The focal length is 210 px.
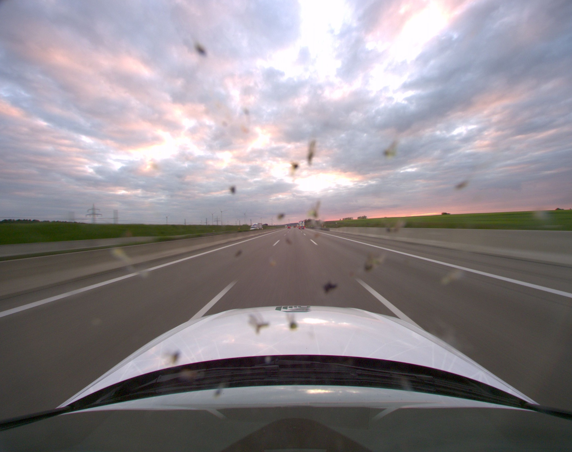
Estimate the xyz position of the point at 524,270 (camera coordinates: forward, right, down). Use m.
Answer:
(6.59, 7.22, 1.39)

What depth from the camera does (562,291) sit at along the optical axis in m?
4.57

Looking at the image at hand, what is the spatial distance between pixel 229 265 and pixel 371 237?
19058 millimetres

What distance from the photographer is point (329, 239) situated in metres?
22.4

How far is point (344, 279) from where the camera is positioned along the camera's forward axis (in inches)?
229

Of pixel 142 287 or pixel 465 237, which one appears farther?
pixel 465 237

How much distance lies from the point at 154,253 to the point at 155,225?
4551 centimetres

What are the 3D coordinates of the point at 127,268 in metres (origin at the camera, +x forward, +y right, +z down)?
(7.97, -6.04, 1.59)

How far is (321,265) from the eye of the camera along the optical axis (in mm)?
7926

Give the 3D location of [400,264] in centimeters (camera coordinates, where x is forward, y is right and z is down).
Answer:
(778, 402, 144)

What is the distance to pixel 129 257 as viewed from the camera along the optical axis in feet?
28.0

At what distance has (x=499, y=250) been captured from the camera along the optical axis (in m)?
9.60

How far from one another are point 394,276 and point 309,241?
14.4 metres

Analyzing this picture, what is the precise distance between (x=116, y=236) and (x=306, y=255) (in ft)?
122

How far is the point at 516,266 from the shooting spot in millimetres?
7111

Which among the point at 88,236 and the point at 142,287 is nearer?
the point at 142,287

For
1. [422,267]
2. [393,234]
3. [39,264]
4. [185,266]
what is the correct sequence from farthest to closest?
[393,234] > [185,266] > [422,267] > [39,264]

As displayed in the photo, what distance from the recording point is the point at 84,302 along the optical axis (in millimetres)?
4329

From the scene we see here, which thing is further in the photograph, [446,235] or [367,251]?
[446,235]

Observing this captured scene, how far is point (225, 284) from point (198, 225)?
2759 inches

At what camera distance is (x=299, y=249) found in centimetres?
1357

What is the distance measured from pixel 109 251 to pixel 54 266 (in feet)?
5.98

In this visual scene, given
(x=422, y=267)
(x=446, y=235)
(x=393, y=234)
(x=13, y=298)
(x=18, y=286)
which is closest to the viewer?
(x=13, y=298)
